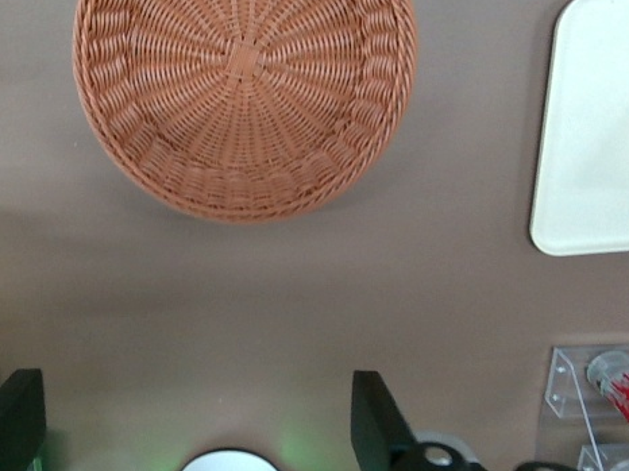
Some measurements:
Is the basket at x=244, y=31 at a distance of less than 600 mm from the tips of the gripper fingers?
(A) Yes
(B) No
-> (A)
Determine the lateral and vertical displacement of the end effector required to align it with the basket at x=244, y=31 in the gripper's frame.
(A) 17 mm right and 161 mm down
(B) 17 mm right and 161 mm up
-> (B)
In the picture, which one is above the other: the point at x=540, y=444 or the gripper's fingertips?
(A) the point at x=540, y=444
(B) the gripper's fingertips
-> (B)
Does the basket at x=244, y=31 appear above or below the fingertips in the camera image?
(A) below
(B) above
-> (B)
